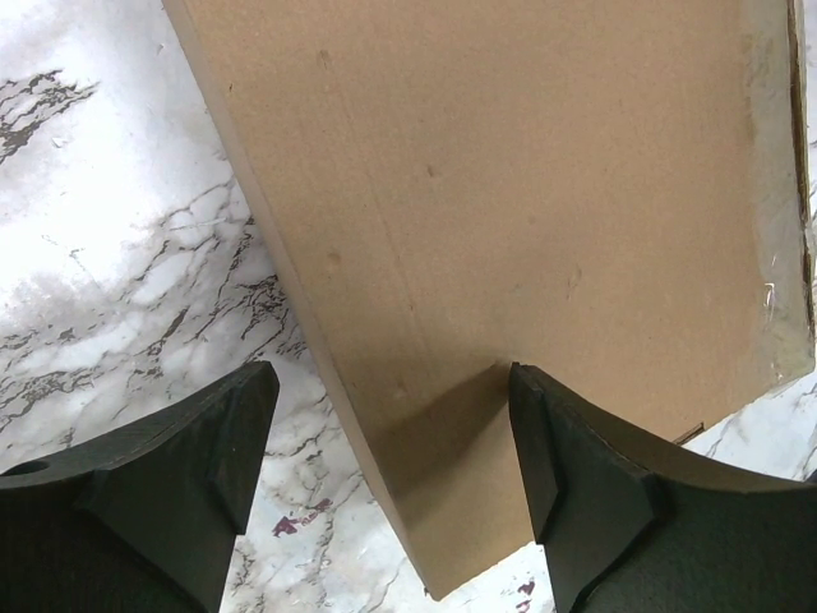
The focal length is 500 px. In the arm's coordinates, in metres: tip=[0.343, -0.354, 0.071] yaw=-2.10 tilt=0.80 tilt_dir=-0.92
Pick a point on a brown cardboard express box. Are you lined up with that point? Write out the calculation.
Brown cardboard express box: at (559, 185)
Spot straight below the gripper: (390, 376)
Error right in the picture ≈ 0.048 m
Error up in the picture ≈ 0.056 m
Picture right, in the arm's axes = (cos(yaw), sin(yaw)) = (cos(-2.10), sin(-2.10)) = (-0.505, -0.863)
Picture up, in the arm's axes = (-sin(yaw), cos(yaw)) = (0.863, -0.505)
Move = error right · picture right + error up · picture up = 0.048 · (-0.505, -0.863) + 0.056 · (0.863, -0.505) = (0.024, -0.070) m
Target = tip + move = (0.343, -0.354) + (0.024, -0.070) = (0.367, -0.424) m
Distance to move = √(0.024² + (-0.070)²) = 0.074 m
Lined up (within 0.02 m)? 0.074 ≥ 0.02, so no
